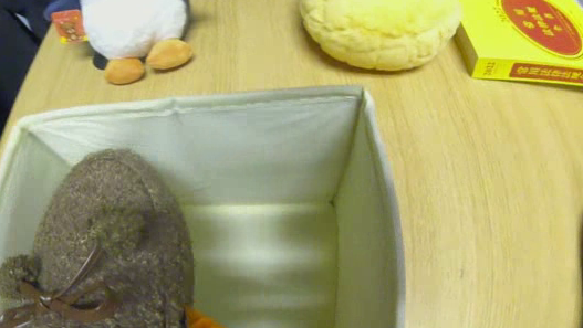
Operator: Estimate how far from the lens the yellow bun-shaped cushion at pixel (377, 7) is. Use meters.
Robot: about 0.292 meters
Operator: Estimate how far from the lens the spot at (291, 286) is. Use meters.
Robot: about 0.257 meters
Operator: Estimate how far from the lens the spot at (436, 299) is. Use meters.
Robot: about 0.274 meters
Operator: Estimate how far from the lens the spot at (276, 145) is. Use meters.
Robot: about 0.199 meters
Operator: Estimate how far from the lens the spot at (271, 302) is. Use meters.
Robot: about 0.252 meters
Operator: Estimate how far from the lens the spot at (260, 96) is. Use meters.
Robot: about 0.165 meters
